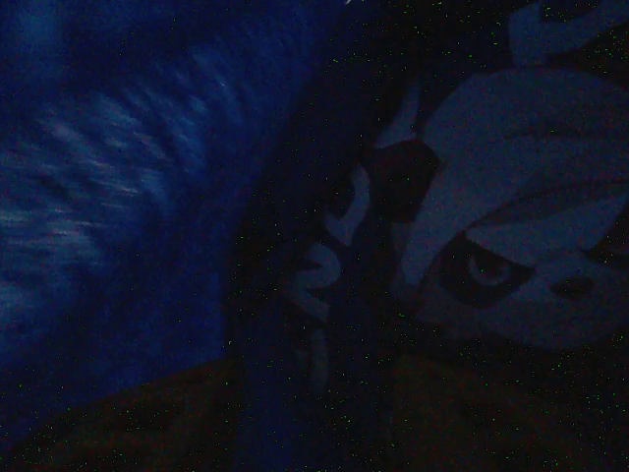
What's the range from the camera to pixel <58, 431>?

0.061 m or so.

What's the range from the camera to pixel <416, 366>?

0.084 m or so.

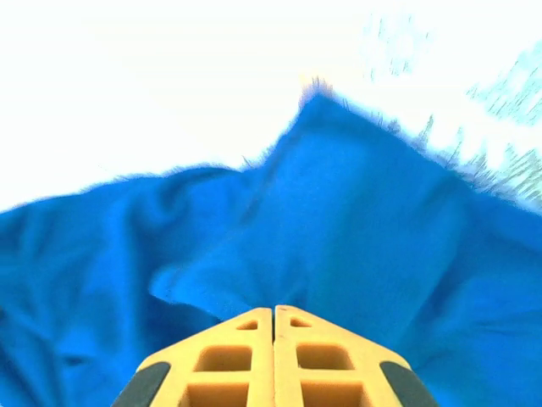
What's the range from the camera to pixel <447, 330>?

0.194 m or so.

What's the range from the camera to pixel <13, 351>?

0.277 m or so.

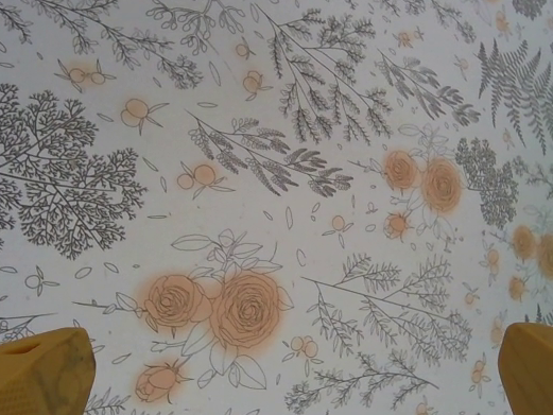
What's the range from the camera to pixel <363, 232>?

0.272 m or so.

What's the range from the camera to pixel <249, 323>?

0.233 m or so.

